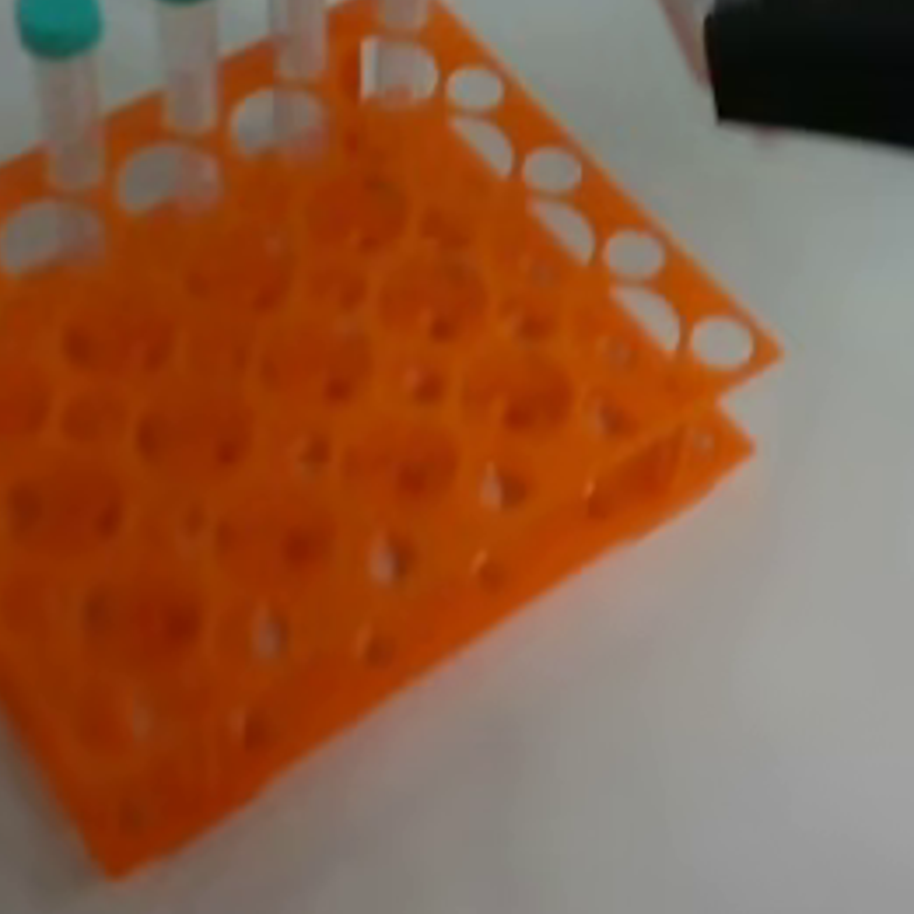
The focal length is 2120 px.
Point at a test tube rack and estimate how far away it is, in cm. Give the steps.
Pixel: (246, 453)
Opposite edges: (116, 109), (463, 647)
Size in the image = √((463 − 116)² + (647 − 109)²) = 640 px
True size ≈ 17.1 cm
Distance = focal length × true size ÷ size in the image = 2120 × 17.1 ÷ 640 = 56.6 cm
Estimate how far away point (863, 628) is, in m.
0.560
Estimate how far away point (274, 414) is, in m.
0.537
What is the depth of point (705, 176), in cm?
65.1
